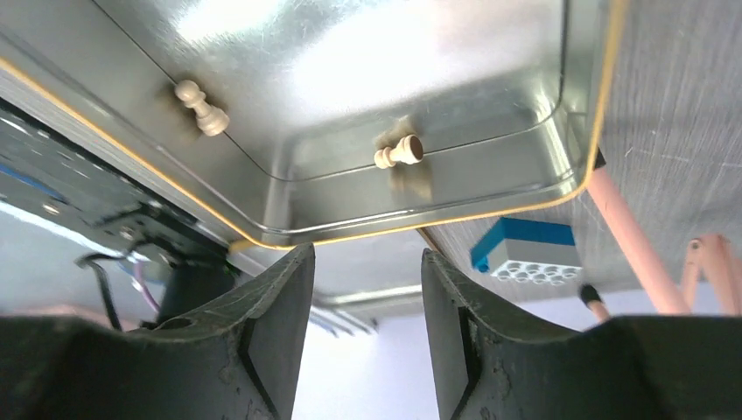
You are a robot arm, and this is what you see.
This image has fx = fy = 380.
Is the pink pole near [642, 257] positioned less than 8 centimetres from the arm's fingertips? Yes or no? No.
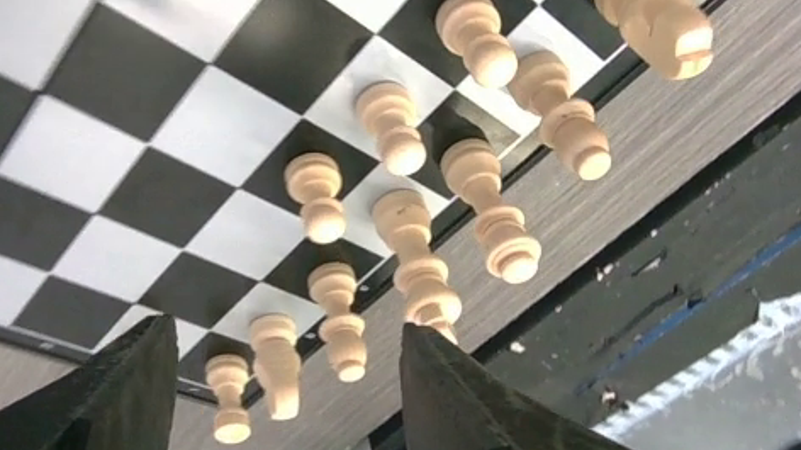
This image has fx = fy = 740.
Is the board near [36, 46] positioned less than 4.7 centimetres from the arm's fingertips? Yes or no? No.
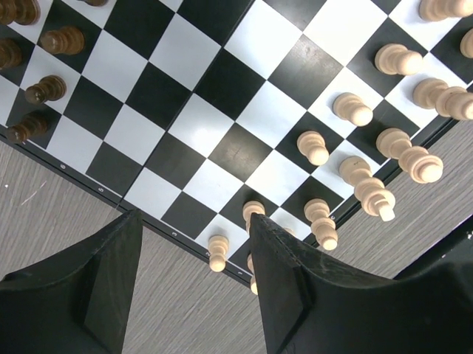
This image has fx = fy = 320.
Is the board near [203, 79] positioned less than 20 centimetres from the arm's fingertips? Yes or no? Yes.
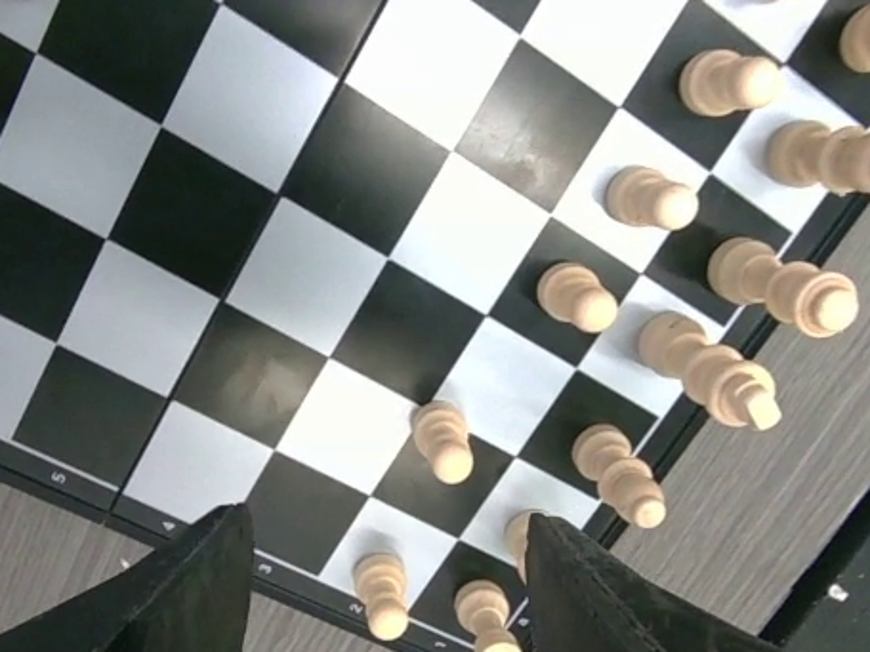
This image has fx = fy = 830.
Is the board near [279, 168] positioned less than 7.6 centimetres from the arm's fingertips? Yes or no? No.
